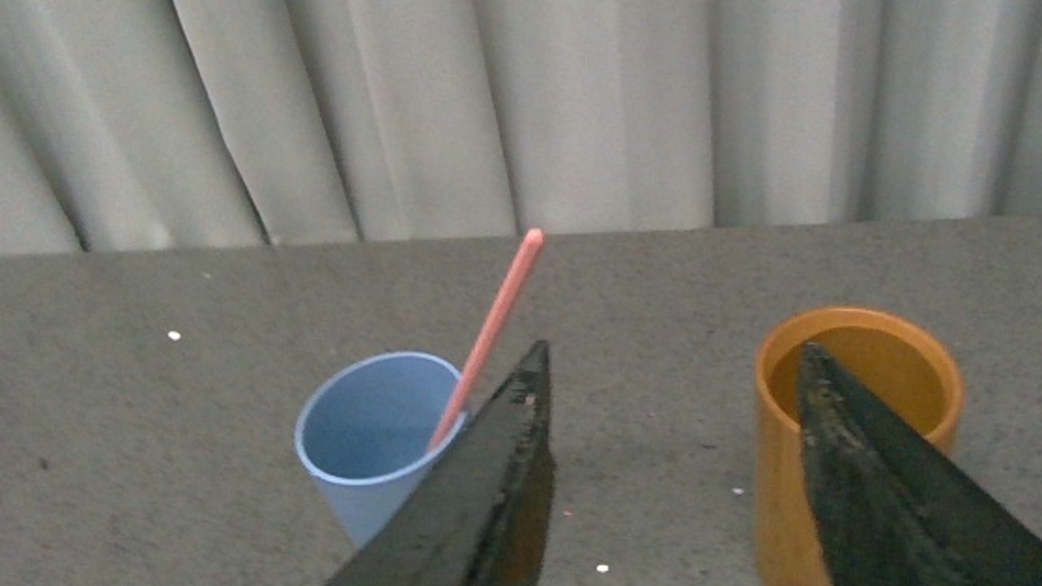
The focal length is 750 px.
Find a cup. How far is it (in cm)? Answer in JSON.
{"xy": [365, 425], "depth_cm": 37.8}
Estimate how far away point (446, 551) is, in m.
0.066
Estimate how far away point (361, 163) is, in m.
0.640
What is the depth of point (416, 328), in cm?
55.8
